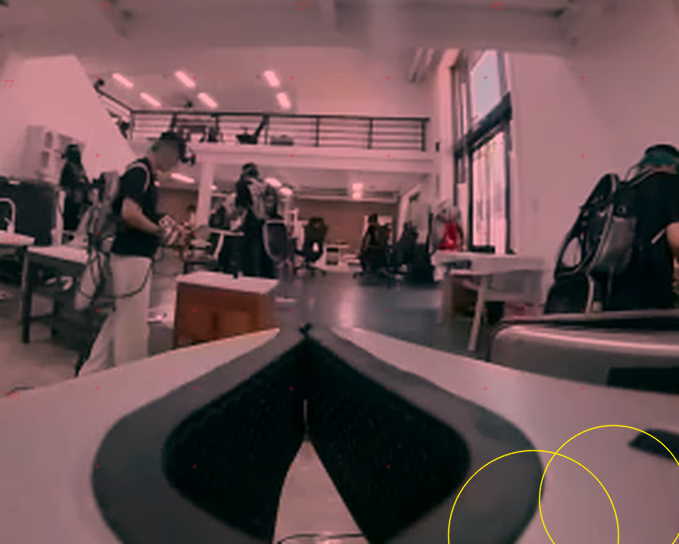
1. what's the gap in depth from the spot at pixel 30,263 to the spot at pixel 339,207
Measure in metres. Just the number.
3.58
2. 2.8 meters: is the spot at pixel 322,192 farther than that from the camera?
Yes.
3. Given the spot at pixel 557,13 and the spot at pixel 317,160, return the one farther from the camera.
spot at pixel 317,160
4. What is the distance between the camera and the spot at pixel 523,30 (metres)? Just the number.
2.29
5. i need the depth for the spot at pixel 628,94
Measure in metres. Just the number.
1.83
